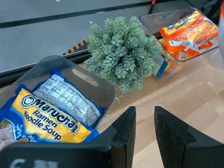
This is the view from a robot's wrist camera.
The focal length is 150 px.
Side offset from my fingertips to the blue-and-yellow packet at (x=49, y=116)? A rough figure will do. Left 13 centimetres.
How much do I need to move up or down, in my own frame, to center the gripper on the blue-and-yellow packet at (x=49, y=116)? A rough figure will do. Down 6 centimetres.
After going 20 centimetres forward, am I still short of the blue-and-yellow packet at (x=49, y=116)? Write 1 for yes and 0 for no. 0
